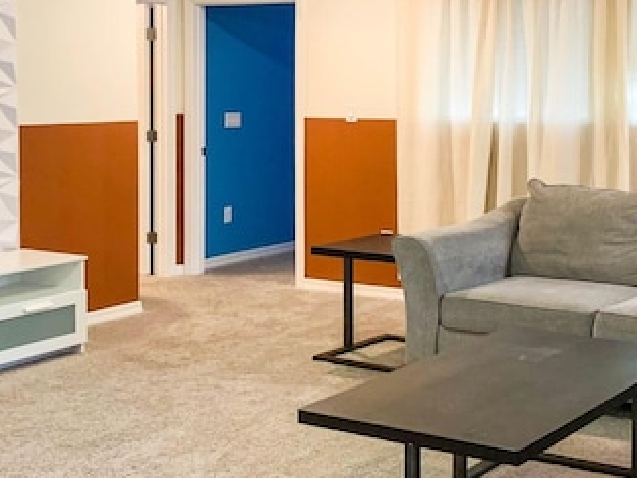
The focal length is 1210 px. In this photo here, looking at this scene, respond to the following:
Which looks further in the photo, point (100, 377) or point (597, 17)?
point (597, 17)

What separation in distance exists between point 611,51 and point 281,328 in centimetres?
236

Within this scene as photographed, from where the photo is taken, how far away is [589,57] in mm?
6699

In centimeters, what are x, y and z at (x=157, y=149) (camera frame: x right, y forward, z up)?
(-109, 820, 61)

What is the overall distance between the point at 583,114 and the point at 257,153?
3.02 m

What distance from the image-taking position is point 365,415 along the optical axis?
126 inches

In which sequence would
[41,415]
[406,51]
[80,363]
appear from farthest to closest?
1. [406,51]
2. [80,363]
3. [41,415]

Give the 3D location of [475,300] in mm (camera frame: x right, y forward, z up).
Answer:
(678, 5240, -264)

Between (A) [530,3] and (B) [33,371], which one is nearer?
(B) [33,371]

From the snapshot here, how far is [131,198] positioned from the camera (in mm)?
6998

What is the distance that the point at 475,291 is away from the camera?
533 cm

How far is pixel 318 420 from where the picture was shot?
3214 millimetres

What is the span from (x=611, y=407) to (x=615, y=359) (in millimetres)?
463

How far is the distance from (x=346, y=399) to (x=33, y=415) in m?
2.01

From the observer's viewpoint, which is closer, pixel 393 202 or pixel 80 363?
pixel 80 363

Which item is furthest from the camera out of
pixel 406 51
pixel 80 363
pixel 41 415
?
pixel 406 51

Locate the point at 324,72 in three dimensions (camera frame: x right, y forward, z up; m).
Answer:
(0.04, 7.72, 1.07)

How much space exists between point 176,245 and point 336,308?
1670mm

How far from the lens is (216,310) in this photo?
23.4 ft

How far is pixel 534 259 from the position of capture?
225 inches

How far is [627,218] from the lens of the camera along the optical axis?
5.51 meters

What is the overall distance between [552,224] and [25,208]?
272cm

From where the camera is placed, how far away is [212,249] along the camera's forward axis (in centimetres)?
867
